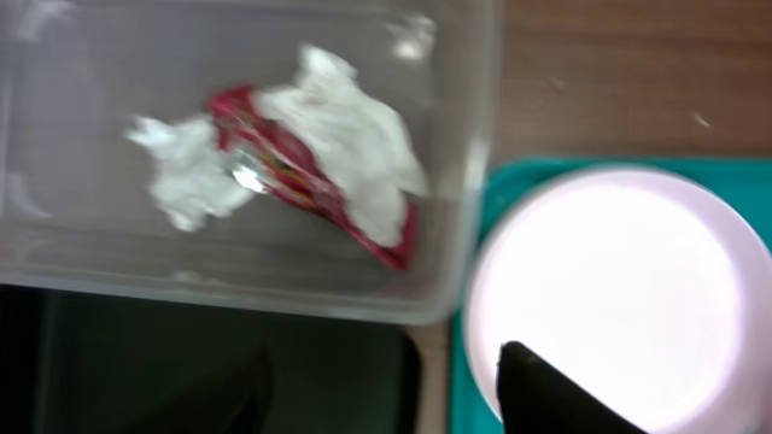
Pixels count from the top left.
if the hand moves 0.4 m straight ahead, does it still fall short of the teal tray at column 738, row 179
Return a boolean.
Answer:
False
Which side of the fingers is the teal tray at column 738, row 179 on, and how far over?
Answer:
Right 222 mm
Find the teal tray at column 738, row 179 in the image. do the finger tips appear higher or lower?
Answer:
Lower
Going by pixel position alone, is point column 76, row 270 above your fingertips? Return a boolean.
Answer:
True
